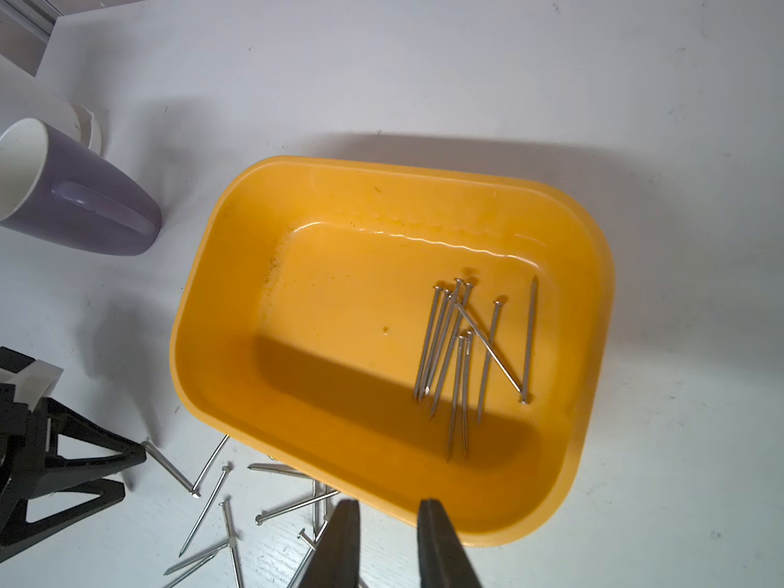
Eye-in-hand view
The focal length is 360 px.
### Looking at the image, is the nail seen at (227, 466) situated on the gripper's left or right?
left

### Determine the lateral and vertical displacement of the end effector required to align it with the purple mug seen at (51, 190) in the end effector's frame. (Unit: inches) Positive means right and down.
-9.7, -1.8

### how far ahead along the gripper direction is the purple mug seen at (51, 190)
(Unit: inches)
8.1

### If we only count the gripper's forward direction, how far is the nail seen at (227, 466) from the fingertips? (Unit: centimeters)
13.4

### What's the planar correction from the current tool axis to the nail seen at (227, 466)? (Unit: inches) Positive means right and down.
-4.9, 5.3

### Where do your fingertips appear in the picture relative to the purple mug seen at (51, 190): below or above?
below

